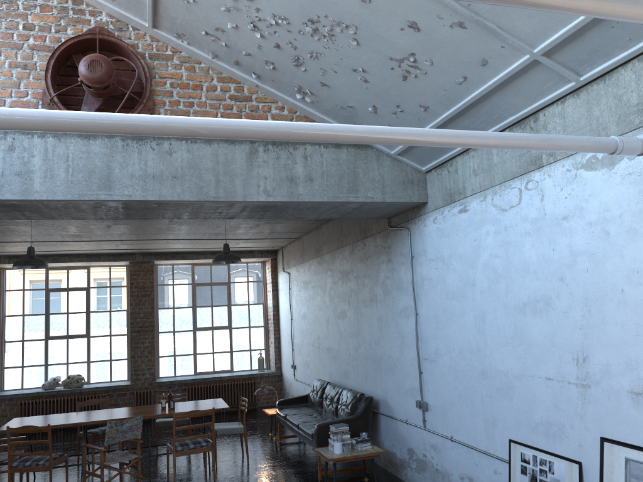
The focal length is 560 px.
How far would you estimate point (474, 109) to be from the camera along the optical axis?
4.98m

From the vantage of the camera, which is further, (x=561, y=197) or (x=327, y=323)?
(x=327, y=323)

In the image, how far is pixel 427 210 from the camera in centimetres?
649

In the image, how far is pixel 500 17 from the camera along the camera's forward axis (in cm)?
383

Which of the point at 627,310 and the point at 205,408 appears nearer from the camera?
the point at 627,310

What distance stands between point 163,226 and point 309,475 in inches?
194

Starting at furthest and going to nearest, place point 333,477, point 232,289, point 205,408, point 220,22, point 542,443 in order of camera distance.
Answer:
point 232,289 > point 205,408 > point 333,477 > point 220,22 > point 542,443

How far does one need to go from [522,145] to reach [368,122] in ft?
9.84

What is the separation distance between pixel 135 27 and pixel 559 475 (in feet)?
19.1

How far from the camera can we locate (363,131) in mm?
2809

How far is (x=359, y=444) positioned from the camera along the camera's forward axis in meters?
7.04

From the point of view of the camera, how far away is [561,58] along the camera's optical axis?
3.98 metres

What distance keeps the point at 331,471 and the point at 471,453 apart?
2510 mm

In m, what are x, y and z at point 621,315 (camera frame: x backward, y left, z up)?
(-3.83, -2.07, -0.52)

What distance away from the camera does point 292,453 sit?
8.97m

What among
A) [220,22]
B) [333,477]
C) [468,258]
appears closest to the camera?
[220,22]

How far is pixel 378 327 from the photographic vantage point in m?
7.97

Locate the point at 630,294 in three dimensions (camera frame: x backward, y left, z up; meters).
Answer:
(-3.76, -2.09, -0.36)

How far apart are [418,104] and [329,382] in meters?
5.64

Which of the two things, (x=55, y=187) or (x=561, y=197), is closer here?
(x=561, y=197)

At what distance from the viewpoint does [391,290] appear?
7.51m

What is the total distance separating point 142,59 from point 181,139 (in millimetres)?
929

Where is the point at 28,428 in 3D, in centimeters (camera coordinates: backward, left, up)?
(-715, 376, -241)
